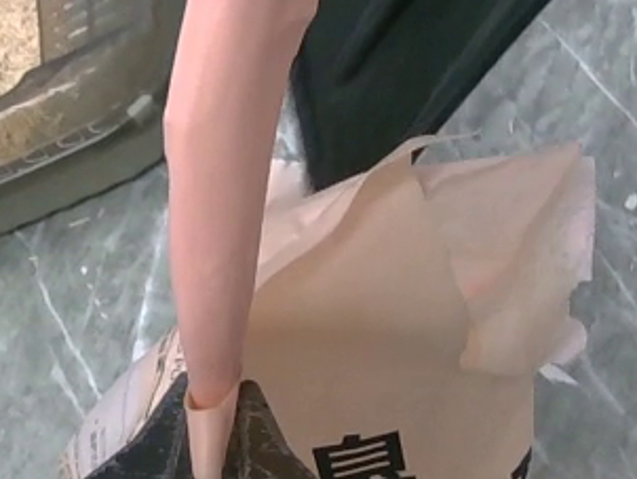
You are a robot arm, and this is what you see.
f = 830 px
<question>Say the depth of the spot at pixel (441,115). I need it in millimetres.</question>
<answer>I'd estimate 182 millimetres.</answer>
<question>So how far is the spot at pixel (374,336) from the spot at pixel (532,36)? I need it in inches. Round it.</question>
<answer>~12 inches</answer>
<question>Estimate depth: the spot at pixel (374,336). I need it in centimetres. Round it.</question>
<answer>16 centimetres, roughly.</answer>
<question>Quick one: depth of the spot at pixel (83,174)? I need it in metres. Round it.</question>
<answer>Its depth is about 0.40 metres.</answer>
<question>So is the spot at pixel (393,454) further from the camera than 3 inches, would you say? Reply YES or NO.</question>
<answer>YES</answer>
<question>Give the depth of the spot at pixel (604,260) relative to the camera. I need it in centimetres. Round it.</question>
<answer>Depth: 37 centimetres.</answer>
